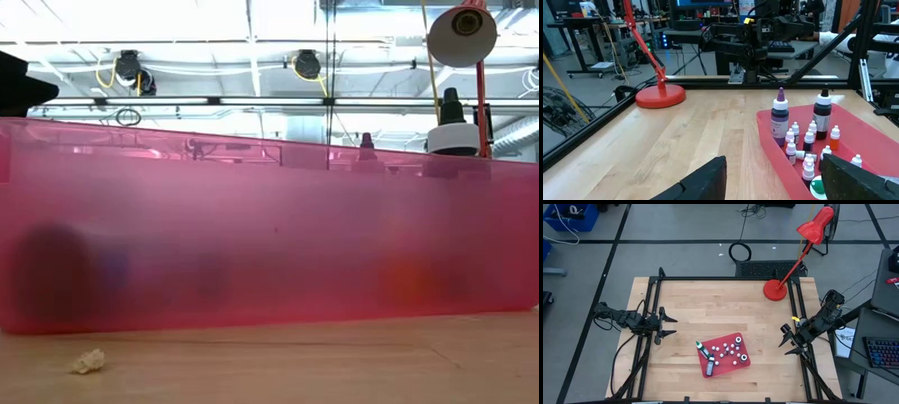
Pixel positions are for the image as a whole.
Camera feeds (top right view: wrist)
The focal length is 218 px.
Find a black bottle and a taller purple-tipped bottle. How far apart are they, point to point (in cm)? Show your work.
Black bottle: at (823, 113), depth ≈ 44.6 cm
Taller purple-tipped bottle: at (781, 117), depth ≈ 42.0 cm
Offset in the image plane ≈ 9.1 cm
Depth offset = 44.6 − 42.0 = 2.6 cm
Total distance = √(offset in the image plane² + depth offset²) = √(9.1² + 2.6²) = 9.5 cm
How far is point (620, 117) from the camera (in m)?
0.574
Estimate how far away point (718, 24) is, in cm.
75.8
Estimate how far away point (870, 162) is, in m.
0.391
